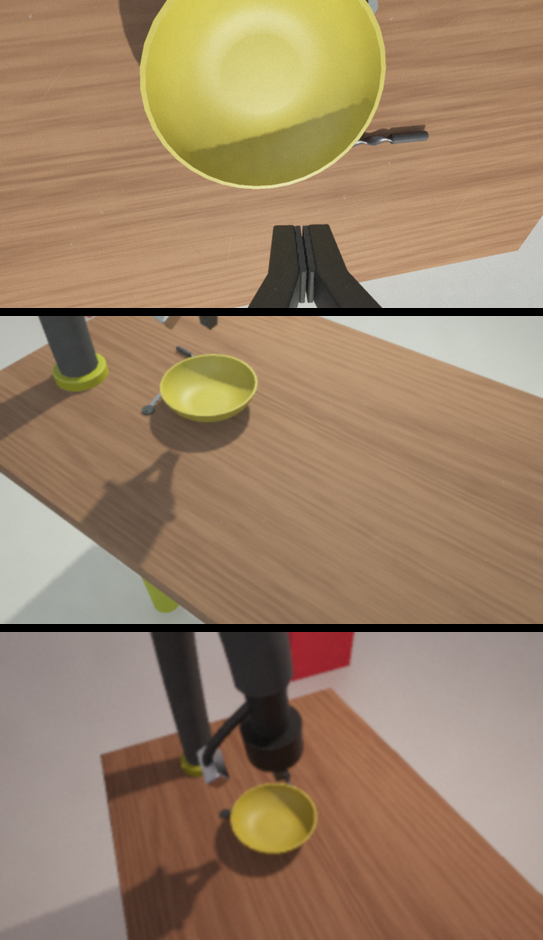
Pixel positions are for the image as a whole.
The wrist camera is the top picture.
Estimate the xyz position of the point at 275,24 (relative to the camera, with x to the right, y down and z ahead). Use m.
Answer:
(0.002, -0.087, 0.194)

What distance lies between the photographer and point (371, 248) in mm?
376

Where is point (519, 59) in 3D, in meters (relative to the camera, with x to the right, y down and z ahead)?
(0.212, -0.081, 0.245)

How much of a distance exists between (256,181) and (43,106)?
0.16 metres

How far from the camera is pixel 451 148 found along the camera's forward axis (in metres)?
0.29

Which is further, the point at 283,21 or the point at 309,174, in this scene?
the point at 309,174

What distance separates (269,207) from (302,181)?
46 mm

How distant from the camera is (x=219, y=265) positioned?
1.135 ft

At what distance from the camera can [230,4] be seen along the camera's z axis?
17.6 cm

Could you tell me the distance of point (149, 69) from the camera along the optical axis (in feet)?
0.55

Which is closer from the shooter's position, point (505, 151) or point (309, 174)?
point (309, 174)

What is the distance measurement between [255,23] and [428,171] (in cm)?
23.9

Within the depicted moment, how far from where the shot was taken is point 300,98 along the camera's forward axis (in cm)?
22.9

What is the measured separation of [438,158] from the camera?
0.30 meters

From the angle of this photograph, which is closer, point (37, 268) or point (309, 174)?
point (309, 174)

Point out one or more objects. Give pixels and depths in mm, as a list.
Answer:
- bowl [262,85]: 218 mm

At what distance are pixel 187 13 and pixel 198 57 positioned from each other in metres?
0.03

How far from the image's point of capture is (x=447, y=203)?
0.35 metres
